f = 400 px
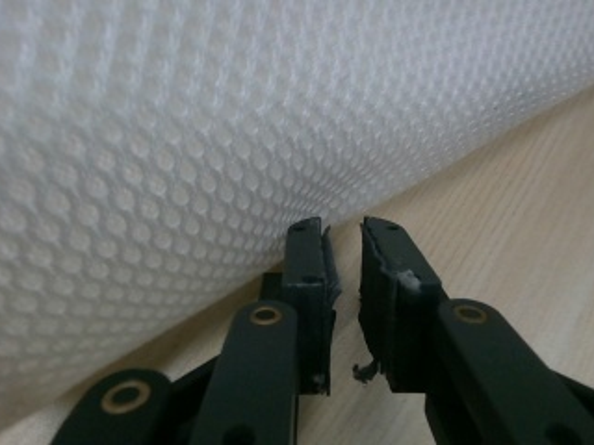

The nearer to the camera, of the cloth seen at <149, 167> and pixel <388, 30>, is the cloth seen at <149, 167>.
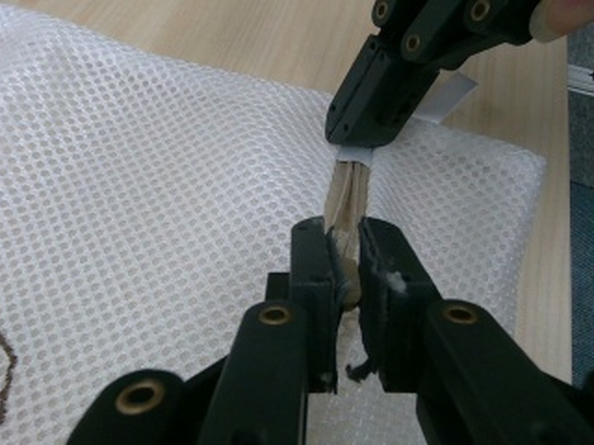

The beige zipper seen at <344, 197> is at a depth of 14.8 cm.
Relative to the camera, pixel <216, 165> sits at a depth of 15.6 cm.
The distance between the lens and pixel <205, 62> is 18.5 cm.
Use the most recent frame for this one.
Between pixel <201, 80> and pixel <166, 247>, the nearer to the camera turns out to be pixel <166, 247>.
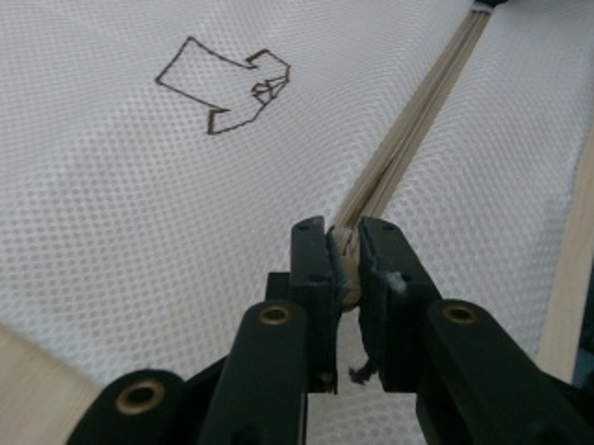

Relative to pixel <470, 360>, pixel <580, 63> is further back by 15.9 cm.
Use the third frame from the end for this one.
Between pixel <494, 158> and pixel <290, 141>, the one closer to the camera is pixel <290, 141>.
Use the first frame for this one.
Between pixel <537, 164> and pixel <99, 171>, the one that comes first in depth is pixel <99, 171>.
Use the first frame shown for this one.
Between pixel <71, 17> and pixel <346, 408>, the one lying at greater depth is pixel <346, 408>.
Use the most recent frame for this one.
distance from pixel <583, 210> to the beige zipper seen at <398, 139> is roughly 9.4 cm
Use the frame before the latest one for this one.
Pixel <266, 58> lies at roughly 18.8 cm from the camera.
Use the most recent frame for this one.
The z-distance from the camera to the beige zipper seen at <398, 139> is 20.1 cm.
